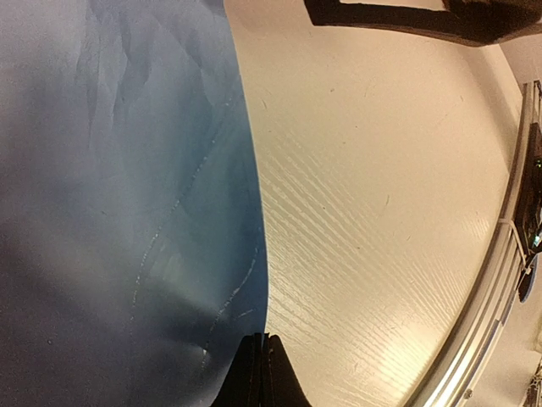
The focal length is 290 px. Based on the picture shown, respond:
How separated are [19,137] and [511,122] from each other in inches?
18.54

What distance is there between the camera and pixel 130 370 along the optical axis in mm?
104

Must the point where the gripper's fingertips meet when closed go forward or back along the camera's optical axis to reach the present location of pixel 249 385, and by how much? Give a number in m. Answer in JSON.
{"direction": "back", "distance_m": 0.030}

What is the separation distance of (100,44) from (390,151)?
0.172 metres

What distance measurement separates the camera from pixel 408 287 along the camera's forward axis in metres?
0.174

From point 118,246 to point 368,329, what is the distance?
148 millimetres

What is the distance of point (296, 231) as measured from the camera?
0.462 ft

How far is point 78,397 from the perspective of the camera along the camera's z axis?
9.2 cm

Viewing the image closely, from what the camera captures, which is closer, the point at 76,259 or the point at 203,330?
the point at 76,259

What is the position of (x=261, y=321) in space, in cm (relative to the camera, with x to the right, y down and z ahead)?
(-0.1, 6.0, 13.1)

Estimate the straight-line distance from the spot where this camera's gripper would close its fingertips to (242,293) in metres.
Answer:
0.036

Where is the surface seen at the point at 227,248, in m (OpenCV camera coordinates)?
(-0.016, 0.022, 0.125)

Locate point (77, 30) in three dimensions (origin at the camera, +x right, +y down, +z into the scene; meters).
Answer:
(-0.086, -0.077, 0.098)

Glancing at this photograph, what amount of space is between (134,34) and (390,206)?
0.170 m

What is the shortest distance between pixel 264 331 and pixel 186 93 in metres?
0.118

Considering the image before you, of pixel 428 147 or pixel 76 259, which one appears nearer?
pixel 76 259

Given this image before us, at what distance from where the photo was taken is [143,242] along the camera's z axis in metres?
0.111

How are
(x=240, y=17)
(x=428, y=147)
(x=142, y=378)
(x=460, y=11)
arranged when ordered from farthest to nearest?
(x=428, y=147)
(x=240, y=17)
(x=142, y=378)
(x=460, y=11)

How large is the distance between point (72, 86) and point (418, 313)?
0.249 metres

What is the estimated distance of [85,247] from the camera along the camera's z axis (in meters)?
0.100

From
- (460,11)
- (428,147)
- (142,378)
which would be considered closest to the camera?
(460,11)

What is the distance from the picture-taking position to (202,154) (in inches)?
4.83

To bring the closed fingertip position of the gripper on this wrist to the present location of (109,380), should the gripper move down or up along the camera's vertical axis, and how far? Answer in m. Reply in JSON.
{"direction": "down", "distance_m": 0.030}

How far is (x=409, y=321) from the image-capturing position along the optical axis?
175 mm

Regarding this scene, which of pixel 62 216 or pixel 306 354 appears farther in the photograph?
pixel 306 354

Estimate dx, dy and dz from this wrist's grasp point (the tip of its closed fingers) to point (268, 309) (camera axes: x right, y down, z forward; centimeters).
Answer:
(0.2, 0.2, 4.0)

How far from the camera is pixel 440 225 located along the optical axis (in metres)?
0.190
